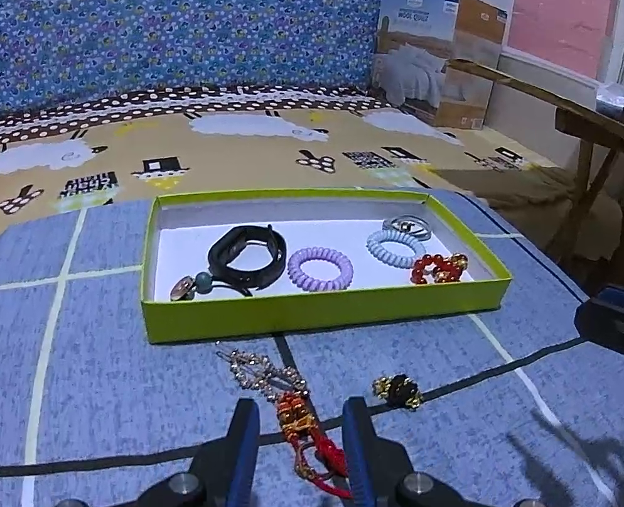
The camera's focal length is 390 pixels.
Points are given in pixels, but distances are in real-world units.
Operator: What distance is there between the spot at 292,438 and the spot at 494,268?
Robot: Around 23.0 centimetres.
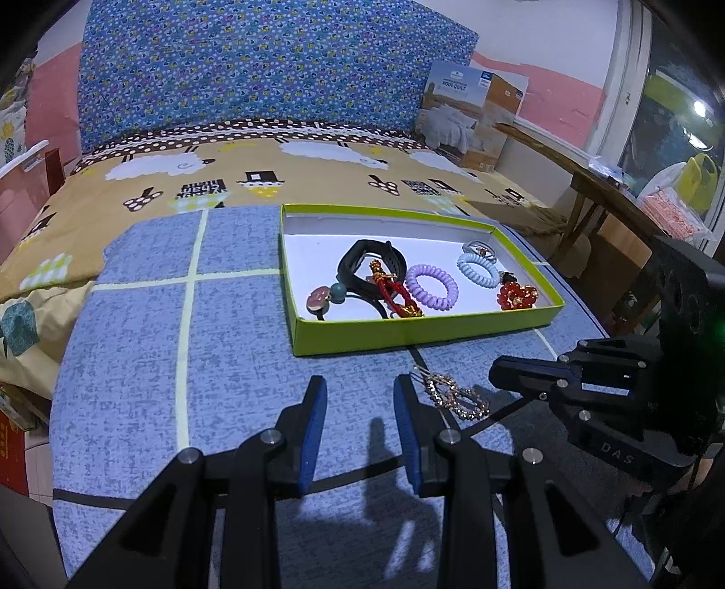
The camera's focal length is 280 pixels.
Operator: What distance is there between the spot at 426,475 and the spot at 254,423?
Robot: Around 10.3 centimetres.
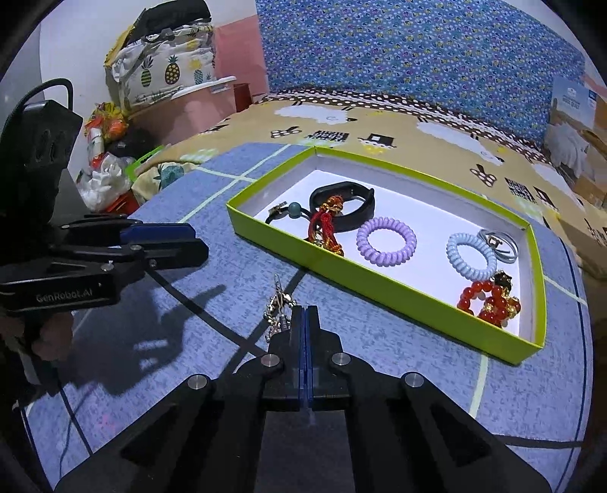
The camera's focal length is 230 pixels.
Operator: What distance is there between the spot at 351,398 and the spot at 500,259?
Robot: Around 21.2 centimetres.
